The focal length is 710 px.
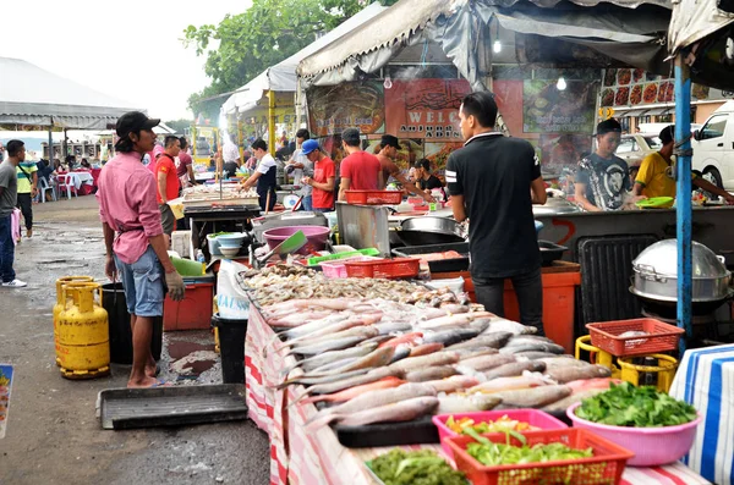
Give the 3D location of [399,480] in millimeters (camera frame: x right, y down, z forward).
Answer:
(92, 679, 2018)

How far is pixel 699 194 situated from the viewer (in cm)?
941

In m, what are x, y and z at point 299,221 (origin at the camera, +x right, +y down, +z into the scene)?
(-0.72, -0.22, 7.48)

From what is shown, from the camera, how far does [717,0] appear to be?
13.3ft

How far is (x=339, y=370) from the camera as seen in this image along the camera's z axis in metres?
2.83

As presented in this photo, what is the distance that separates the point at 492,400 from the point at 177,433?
11.2 ft

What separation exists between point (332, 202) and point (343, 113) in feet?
10.6

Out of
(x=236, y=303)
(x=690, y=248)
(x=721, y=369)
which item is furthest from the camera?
(x=236, y=303)

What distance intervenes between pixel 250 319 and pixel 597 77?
819 cm

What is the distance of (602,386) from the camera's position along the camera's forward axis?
2.70 metres

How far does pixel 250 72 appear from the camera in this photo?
39.8m

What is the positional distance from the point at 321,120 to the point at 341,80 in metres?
3.34

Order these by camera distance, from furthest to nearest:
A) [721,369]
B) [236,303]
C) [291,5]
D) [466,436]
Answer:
[291,5]
[236,303]
[721,369]
[466,436]

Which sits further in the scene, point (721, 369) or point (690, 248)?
point (690, 248)

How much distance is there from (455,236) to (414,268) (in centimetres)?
151

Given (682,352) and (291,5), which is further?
(291,5)

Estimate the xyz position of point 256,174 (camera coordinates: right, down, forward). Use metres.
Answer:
(-2.01, -1.24, 12.88)

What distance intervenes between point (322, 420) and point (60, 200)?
31407 mm

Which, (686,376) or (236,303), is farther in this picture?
(236,303)

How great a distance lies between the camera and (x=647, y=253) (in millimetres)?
5074

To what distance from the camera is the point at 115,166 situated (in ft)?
18.7

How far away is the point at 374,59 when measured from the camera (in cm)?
862

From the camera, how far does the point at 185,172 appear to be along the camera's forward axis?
16.9m
